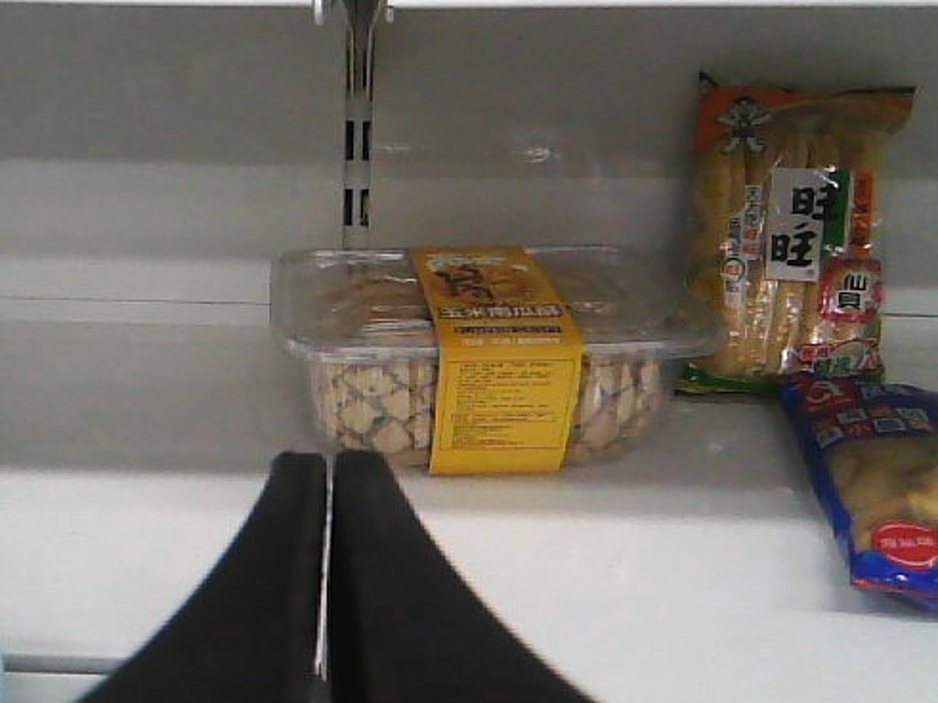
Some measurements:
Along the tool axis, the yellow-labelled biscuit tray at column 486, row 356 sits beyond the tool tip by 0.332 m.
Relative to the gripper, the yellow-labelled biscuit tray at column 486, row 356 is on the right.
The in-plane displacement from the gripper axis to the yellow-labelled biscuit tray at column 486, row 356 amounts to 0.081 m to the right and 0.136 m down.
